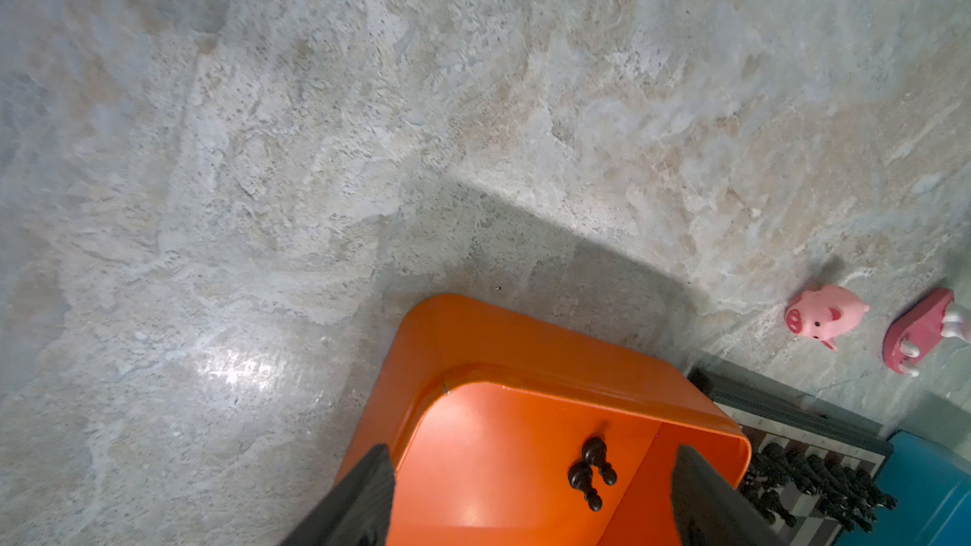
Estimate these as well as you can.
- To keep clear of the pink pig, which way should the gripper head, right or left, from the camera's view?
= left
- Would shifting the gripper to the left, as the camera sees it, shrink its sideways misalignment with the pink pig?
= no
